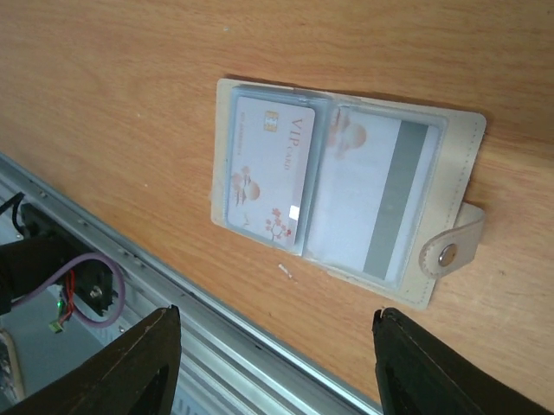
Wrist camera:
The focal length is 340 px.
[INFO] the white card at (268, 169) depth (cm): 21
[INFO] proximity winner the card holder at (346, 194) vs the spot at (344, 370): card holder at (346, 194)
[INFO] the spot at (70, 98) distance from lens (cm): 34
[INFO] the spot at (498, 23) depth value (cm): 14
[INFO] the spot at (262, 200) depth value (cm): 22
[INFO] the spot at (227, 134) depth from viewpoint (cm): 23
